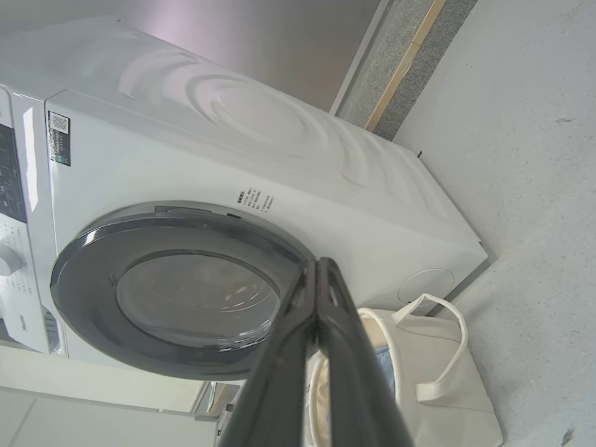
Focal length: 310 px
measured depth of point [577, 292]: 41.5 cm.
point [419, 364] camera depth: 44.7 cm.
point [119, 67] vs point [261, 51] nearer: Point [119, 67].
